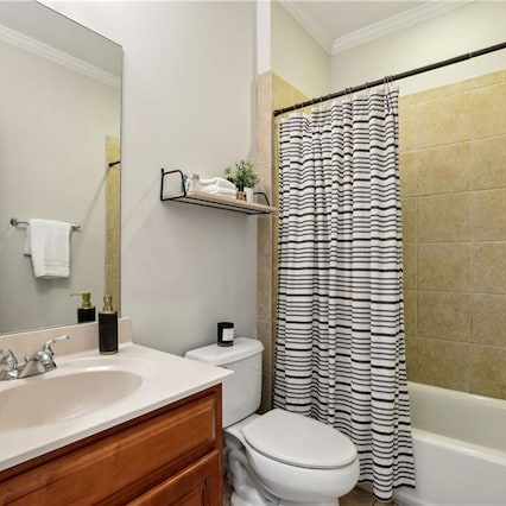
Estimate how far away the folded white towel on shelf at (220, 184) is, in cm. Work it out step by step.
Edges: (199, 181), (235, 185)
Real size ≈ 16.4 cm
Apparent size = √((235 − 199)² + (185 − 181)²) = 36 px
Focal length ≈ 360 px
Distance = focal length × real size ÷ apparent size = 360 × 16.4 ÷ 36 = 164.0 cm
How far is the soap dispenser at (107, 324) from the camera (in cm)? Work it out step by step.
Edges: (107, 294), (108, 354)
Real size ≈ 21.4 cm
Apparent size = √((108 − 107)² + (354 − 294)²) = 60 px
Distance = focal length × real size ÷ apparent size = 360 × 21.4 ÷ 60 = 128.4 cm
